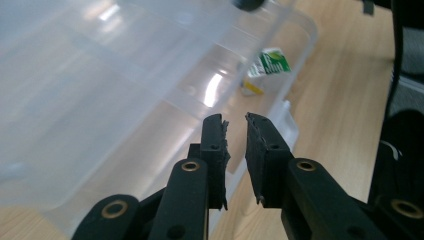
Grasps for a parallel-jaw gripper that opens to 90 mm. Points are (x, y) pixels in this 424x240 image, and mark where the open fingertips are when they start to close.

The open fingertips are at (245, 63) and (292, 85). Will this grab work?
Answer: Yes

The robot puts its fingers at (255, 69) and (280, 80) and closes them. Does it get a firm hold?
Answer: No

